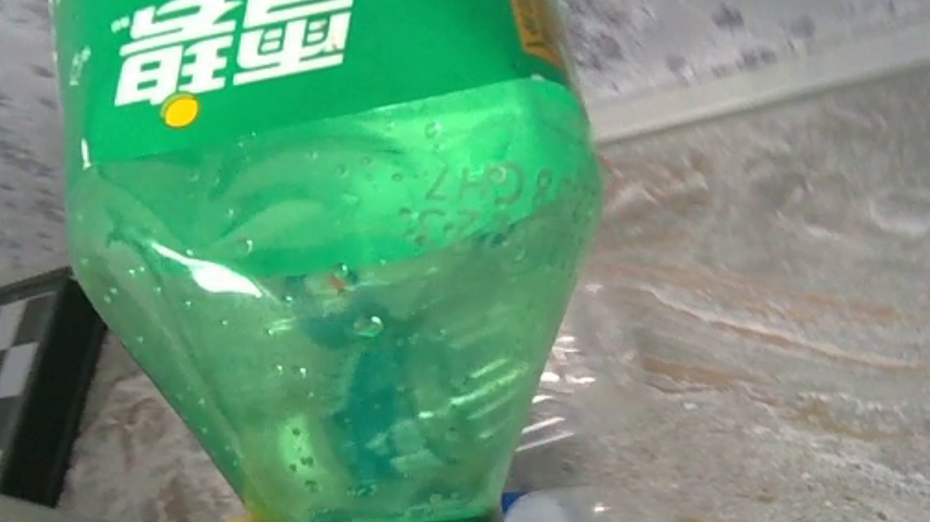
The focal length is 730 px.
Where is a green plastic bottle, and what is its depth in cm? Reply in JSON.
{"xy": [334, 173], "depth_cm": 6.3}
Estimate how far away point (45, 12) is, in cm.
37.7
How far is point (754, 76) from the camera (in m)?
0.309
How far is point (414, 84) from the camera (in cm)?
6.3
